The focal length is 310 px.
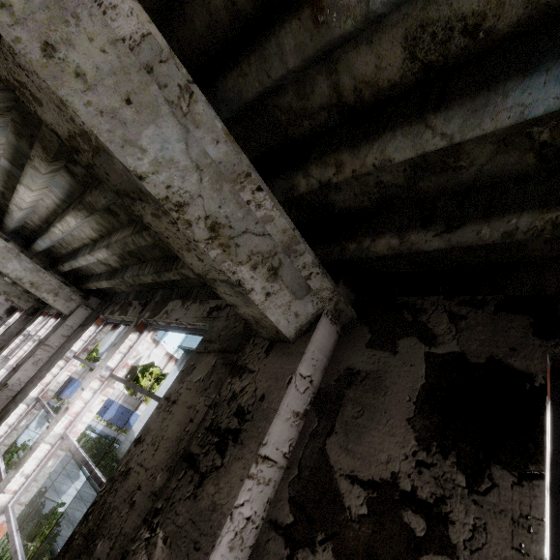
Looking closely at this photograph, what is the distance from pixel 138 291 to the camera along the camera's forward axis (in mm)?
5188

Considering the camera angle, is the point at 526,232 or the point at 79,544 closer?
the point at 526,232

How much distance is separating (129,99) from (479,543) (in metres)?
2.05

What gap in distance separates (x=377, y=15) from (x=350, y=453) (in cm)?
180

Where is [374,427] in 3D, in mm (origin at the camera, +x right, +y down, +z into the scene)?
(465, 726, 1527)

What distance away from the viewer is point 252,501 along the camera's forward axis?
4.84ft

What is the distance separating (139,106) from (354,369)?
66.0 inches

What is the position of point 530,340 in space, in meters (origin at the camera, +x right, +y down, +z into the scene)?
(1.13, 0.28, 1.40)

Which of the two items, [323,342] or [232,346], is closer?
[323,342]

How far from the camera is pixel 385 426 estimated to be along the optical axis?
1502 millimetres

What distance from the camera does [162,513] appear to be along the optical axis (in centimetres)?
159

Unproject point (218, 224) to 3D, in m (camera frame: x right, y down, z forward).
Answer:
(-0.30, -0.27, 1.50)

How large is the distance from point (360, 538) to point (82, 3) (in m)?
2.26

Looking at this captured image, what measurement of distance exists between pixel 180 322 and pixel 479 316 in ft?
9.91

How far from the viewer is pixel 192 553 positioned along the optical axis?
53.2 inches

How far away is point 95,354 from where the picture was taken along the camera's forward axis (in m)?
43.1

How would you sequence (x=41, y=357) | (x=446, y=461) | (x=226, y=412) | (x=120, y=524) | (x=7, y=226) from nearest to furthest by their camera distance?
(x=446, y=461)
(x=226, y=412)
(x=120, y=524)
(x=7, y=226)
(x=41, y=357)

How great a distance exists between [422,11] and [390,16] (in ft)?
0.35

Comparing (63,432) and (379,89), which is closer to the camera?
(379,89)

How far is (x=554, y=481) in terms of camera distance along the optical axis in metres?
1.15

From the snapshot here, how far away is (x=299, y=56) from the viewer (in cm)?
118

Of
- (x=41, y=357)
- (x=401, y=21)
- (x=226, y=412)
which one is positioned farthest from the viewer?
(x=41, y=357)

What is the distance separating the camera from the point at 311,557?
1302 millimetres
